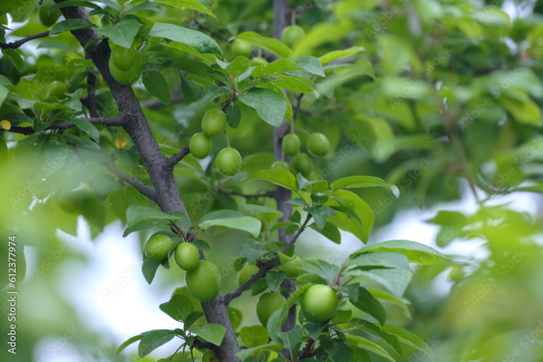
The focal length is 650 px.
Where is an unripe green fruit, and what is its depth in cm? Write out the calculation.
Position in the image: (203, 281)
Opposite edges: (202, 260), (204, 301)
Apparent size = sqrt((204 - 202)**2 + (301 - 260)**2) = 41 px
Physical size ~ 3.0 cm
Depth = focal length * physical size / apparent size = 650 * 3.0 / 41 = 47.6 cm
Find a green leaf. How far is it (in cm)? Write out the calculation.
Position in the image: (407, 251)
Opposite edges: (352, 254), (449, 260)
Apparent size = sqrt((449 - 352)**2 + (260 - 254)**2) = 97 px
Physical size ~ 7.0 cm
Depth = focal length * physical size / apparent size = 650 * 7.0 / 97 = 46.9 cm
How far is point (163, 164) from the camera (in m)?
0.511
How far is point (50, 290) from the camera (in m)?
0.530
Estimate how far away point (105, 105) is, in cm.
64.7
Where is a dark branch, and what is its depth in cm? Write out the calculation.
Position in the image: (265, 266)
Opposite edges: (226, 302), (310, 219)
Apparent size = sqrt((310 - 226)**2 + (302 - 219)**2) = 118 px
Physical size ~ 9.7 cm
Depth = focal length * physical size / apparent size = 650 * 9.7 / 118 = 53.4 cm
